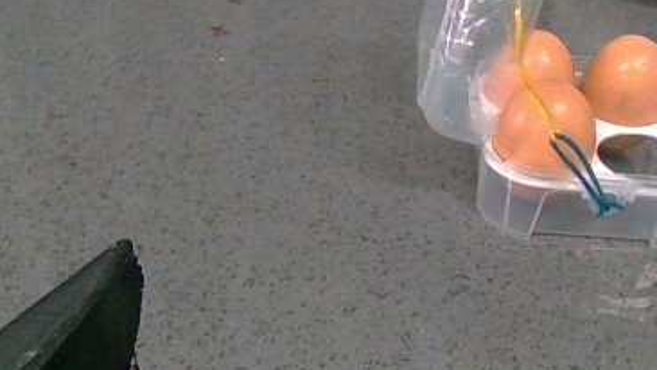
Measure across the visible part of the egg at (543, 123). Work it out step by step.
Real size: about 3.9 cm
Endpoints: (500, 118), (594, 131)
Size in pixels = sqrt((594 - 500)^2 + (131 - 118)^2) = 95 px
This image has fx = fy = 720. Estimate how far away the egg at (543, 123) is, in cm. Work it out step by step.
Depth = focal length * real size / size in pixels = 720 * 3.9 / 95 = 29.6 cm
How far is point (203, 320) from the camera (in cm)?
26.1
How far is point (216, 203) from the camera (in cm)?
31.7
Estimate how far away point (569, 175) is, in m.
0.292
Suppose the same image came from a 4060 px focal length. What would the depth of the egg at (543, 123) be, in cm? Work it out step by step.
Depth = focal length * real size / size in pixels = 4060 * 3.9 / 95 = 166.7 cm
